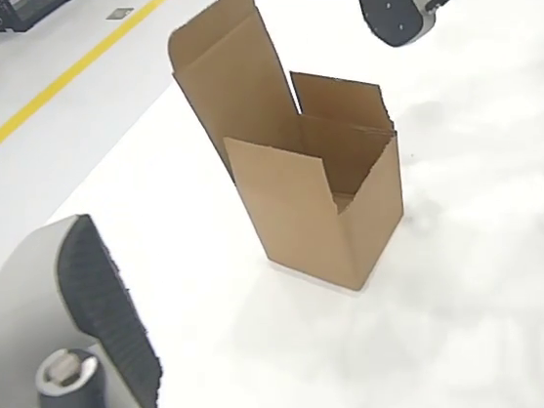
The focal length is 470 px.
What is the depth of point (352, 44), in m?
0.55
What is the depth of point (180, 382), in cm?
31.4
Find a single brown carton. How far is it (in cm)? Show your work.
Position in the image: (325, 213)
Opposite edges: (229, 174), (381, 95)
Size in the image = √((381 − 229)² + (174 − 95)²) = 171 px
Physical size ≈ 11.2 cm
Depth = focal length × physical size / size in the image = 470 × 11.2 / 171 = 30.8 cm
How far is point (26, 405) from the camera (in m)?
0.08
